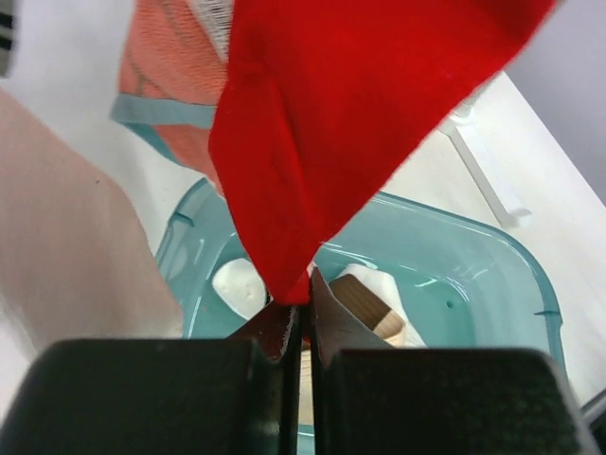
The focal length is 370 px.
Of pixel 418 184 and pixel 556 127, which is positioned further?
pixel 556 127

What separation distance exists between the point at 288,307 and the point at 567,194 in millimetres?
595

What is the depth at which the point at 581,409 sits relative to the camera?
40.4 centimetres

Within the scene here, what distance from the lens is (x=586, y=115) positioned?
0.588 metres

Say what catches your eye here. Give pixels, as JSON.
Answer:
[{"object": "red sock", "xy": [360, 124]}]

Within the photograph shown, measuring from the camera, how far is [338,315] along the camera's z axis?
9.7 centimetres

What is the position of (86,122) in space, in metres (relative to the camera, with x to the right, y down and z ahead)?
(-0.243, -0.116, 0.403)

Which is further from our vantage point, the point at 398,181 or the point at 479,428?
the point at 398,181

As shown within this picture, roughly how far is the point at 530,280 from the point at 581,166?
37.3cm

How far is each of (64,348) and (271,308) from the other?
6.9 centimetres

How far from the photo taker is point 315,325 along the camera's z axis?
3.53 inches

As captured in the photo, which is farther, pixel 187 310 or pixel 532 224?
pixel 532 224

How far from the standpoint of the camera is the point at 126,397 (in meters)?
0.032

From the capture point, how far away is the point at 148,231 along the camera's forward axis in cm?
37.1

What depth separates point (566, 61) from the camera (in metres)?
0.589

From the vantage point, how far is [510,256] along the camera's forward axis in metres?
0.376

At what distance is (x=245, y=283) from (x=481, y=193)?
0.344 metres

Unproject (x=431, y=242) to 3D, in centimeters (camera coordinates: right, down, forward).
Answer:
(13.0, 1.4, 39.4)
